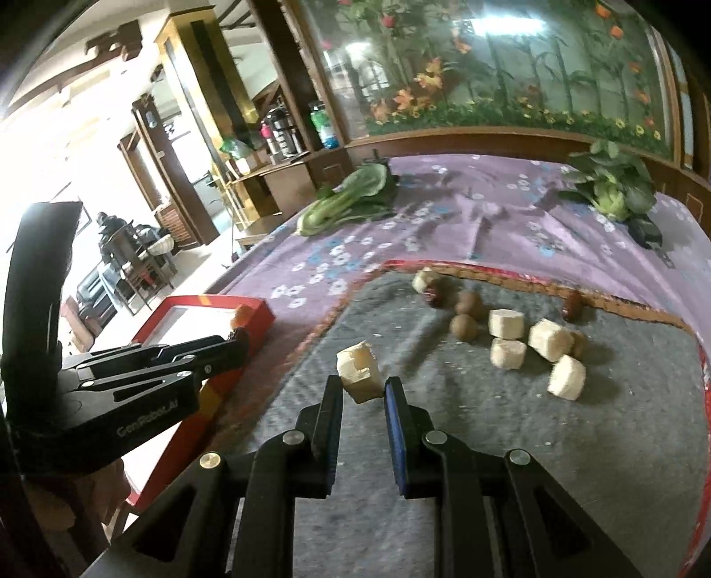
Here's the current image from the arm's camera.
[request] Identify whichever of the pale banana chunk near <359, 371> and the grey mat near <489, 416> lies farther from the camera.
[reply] The grey mat
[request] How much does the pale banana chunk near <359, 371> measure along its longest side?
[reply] 3 centimeters
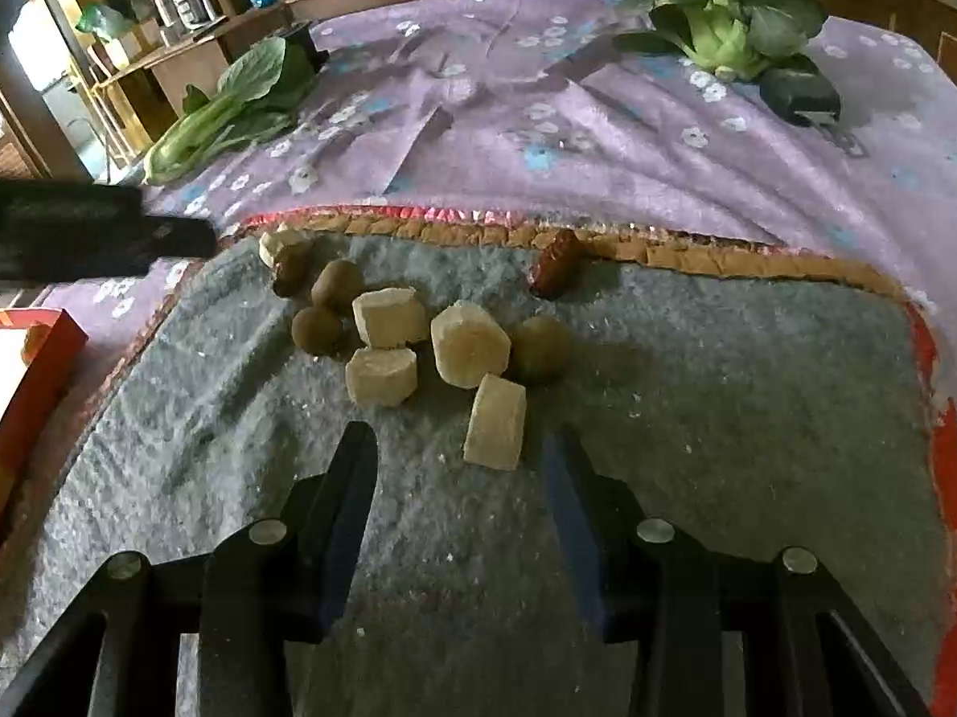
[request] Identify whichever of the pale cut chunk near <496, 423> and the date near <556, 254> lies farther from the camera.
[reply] The date
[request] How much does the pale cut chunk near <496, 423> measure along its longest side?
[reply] 3 centimeters
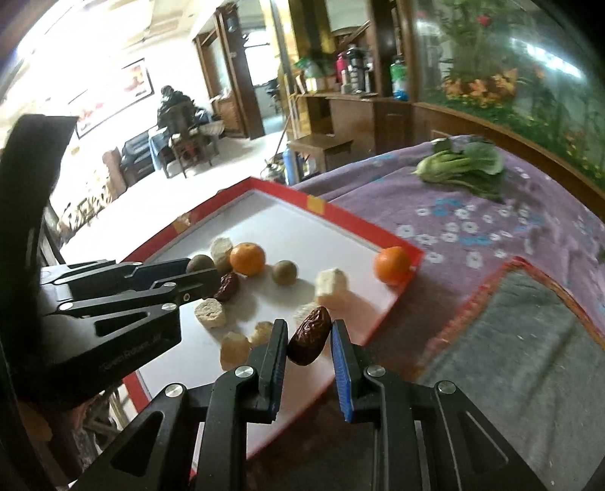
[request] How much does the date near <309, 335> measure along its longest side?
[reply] 3 centimeters
